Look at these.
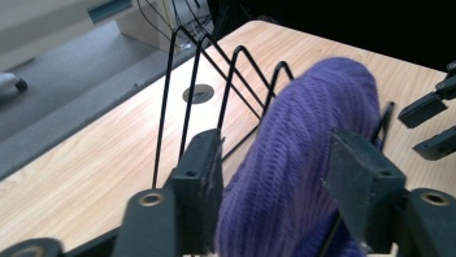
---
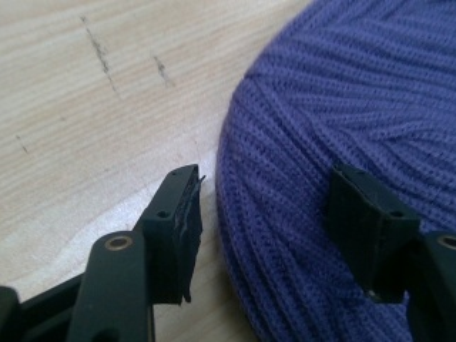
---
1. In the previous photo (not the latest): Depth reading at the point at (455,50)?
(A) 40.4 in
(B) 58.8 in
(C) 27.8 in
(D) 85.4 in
(A) 40.4 in
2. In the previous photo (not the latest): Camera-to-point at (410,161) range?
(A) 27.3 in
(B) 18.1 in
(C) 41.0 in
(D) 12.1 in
(D) 12.1 in
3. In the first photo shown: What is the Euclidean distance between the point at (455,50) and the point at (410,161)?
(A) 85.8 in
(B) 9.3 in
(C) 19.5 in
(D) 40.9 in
(D) 40.9 in
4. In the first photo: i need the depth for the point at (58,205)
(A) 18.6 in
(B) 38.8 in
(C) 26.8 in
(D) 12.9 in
(D) 12.9 in
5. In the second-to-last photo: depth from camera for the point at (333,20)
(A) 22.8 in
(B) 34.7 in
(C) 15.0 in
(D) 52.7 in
(D) 52.7 in
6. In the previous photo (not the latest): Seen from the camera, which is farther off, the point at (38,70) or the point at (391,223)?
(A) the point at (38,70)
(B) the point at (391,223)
(A) the point at (38,70)
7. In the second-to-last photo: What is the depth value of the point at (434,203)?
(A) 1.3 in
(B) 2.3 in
(B) 2.3 in
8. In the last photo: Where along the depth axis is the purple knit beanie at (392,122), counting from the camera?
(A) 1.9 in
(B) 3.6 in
(B) 3.6 in
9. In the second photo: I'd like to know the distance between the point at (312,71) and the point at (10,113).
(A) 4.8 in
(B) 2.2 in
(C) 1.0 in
(A) 4.8 in
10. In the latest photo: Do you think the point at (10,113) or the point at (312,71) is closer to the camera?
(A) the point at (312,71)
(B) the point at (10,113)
(A) the point at (312,71)
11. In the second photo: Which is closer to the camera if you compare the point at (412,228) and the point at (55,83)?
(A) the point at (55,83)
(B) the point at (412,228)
(B) the point at (412,228)
